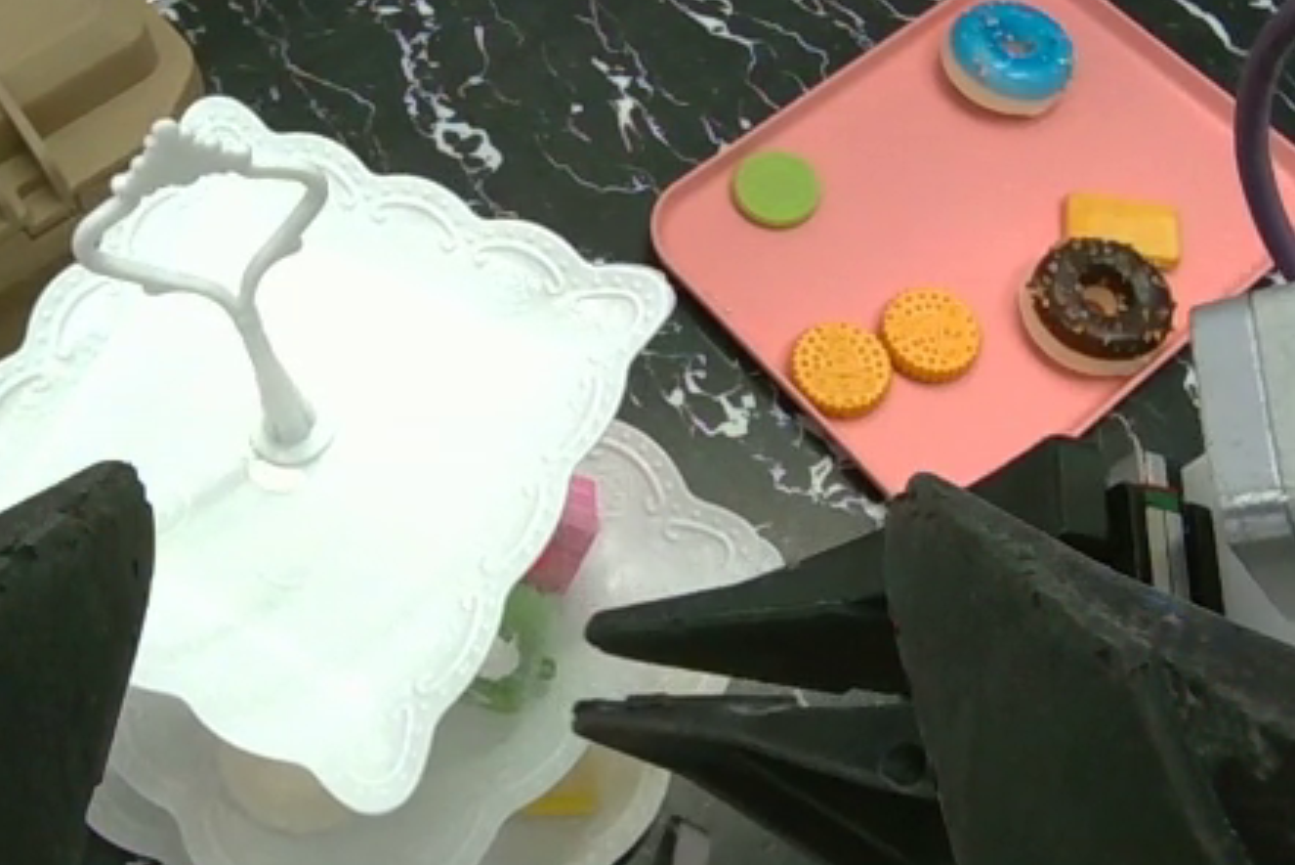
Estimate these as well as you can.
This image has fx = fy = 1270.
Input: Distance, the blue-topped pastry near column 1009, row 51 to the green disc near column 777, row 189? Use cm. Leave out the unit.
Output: 14.9
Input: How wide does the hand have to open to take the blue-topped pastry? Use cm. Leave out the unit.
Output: 6.5
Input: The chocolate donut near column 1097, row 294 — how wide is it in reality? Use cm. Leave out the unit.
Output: 6.5
